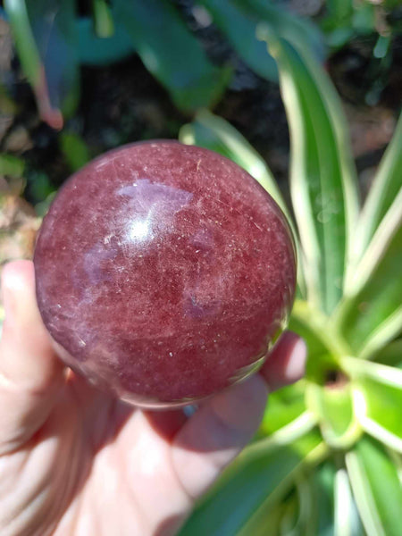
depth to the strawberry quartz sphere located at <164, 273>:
24.2 cm
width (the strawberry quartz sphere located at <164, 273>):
7.7 cm
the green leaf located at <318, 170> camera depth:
39.0 cm
